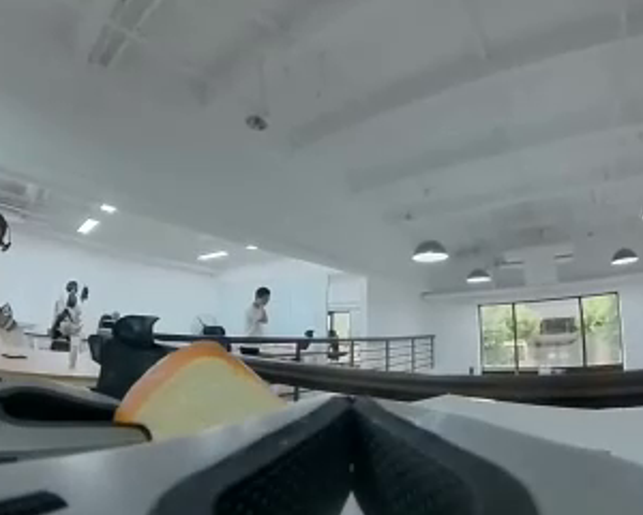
Input: how much farther is the surface at (489, 297) compared to the surface at (200, 123)
Output: 2.1 meters farther.
Input: distance camera the toast at (187, 393)
Output: Depth: 0.2 meters.
Input: Need depth of the surface at (176, 9) from the camera.
Output: The surface at (176, 9) sits about 2.3 meters away.
